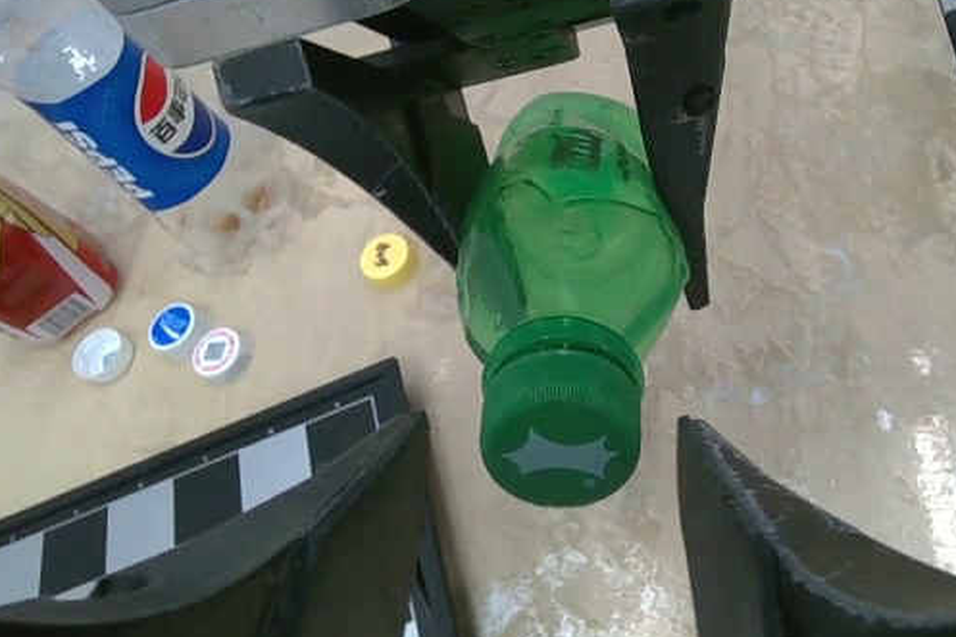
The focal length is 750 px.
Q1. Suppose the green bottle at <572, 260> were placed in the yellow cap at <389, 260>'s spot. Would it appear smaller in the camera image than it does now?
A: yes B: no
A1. A: yes

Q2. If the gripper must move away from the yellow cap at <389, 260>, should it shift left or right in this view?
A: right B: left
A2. A: right

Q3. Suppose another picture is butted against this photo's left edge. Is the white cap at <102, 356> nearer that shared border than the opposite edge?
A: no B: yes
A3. B: yes

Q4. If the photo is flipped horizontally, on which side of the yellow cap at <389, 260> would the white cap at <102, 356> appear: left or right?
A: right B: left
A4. A: right

